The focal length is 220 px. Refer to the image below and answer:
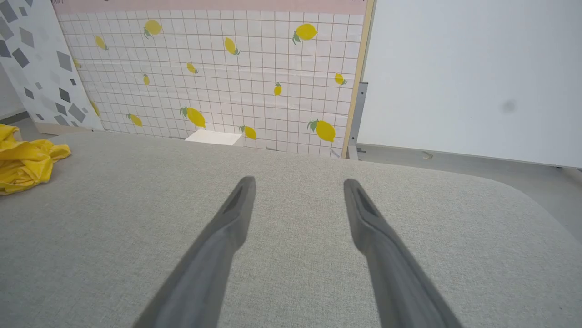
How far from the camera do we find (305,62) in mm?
815

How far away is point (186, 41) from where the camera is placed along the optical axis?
0.851 metres

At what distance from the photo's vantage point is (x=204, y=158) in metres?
0.431

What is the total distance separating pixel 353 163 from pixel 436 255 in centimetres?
21.6

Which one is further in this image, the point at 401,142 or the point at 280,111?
the point at 401,142

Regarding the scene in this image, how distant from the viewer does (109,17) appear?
848 millimetres

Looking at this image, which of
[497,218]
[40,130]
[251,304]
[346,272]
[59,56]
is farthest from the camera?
[40,130]

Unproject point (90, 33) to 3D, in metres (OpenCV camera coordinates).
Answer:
(-0.844, -0.540, 0.894)

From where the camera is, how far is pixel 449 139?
1041mm

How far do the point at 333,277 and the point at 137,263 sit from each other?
0.699 feet

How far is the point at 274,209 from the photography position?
0.313m

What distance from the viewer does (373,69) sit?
37.30 inches

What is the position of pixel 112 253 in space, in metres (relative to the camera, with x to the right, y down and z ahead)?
(-0.204, 0.103, 0.248)

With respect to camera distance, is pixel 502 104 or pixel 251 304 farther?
pixel 502 104

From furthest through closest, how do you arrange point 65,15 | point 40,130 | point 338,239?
point 40,130 → point 65,15 → point 338,239

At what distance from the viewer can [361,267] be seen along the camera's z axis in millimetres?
244

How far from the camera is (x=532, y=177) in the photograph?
3.325ft

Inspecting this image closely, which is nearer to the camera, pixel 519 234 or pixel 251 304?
pixel 251 304

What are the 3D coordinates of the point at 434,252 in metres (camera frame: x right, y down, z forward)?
(0.171, 0.107, 0.265)

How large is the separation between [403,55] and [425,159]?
517 millimetres

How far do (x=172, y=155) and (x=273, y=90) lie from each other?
21.77 inches

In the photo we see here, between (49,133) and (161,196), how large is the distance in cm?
158.2

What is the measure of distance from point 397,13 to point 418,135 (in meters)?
0.530
